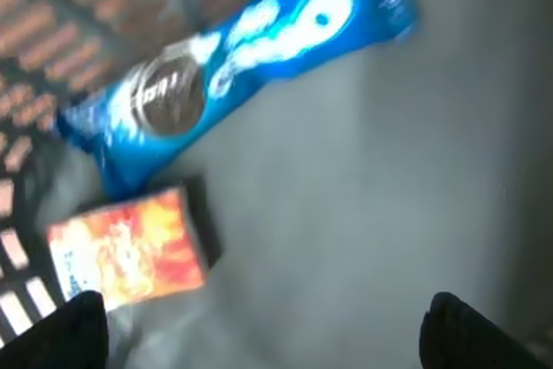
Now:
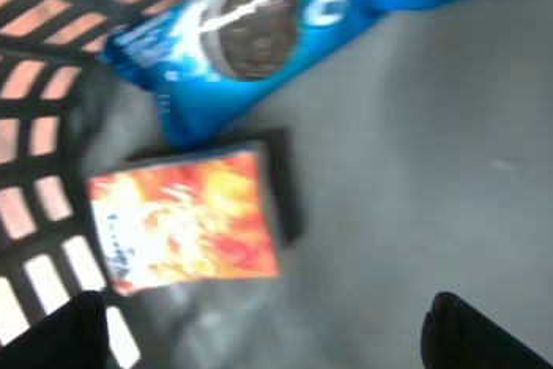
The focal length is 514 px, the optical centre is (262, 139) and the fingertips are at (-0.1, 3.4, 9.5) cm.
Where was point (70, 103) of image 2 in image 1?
[24, 171]
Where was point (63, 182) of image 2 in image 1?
[19, 235]
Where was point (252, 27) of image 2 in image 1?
[169, 98]
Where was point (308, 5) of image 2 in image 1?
[207, 81]
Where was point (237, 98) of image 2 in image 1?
[160, 154]
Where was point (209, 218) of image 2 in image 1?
[147, 245]
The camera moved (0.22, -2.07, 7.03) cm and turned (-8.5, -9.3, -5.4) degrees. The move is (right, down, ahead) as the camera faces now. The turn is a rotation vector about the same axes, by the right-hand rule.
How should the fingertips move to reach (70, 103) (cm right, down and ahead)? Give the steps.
Same point in image 1: (24, 171)
Lens distortion: small
Without the rotation = (24, 171) rotated by (8.5, 9.3, 5.4) degrees = (120, 77)
Disparity in x = 120 - 70 = 50 px
Pixels from centre = 120 - 262 = -142 px
Depth = (focal length * move right - pixels from centre * move ahead) / disparity = (514 * 0.22 - (-142) * 7.03) / 50 = (113.08 - (-998.26)) / 50 = 1111.34 / 50 = 22.2 cm
Right of the camera = (x - centre x) * depth / focal length = (70 - 262) * 22.2 / 514 = -8.3 cm
Down from the camera = (y - centre y) * depth / focal length = (103 - 139) * 22.2 / 514 = -1.6 cm
Offset = (right, down, depth) - fingertips = (-8.3, -1.6, 22.2) - (-0.1, 3.4, 9.5) = (-8.2, -5.0, 12.7) cm
Between the fingers? no
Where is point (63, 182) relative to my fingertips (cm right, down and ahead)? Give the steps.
Same point in image 1: (19, 235)
Lens distortion: small
Without the rotation = (19, 235) rotated by (8.5, 9.3, 5.4) degrees = (113, 137)
Disparity in x = 113 - 63 = 50 px
Pixels from centre = 113 - 262 = -149 px
Depth = (focal length * move right - pixels from centre * move ahead) / disparity = (514 * 0.22 - (-149) * 7.03) / 50 = (113.08 - (-1047.47)) / 50 = 1160.55 / 50 = 23.2 cm
Right of the camera = (x - centre x) * depth / focal length = (63 - 262) * 23.2 / 514 = -9.0 cm
Down from the camera = (y - centre y) * depth / focal length = (182 - 139) * 23.2 / 514 = 1.9 cm
Offset = (right, down, depth) - fingertips = (-9.0, 1.9, 23.2) - (-0.1, 3.4, 9.5) = (-8.9, -1.5, 13.7) cm
Between the fingers? no
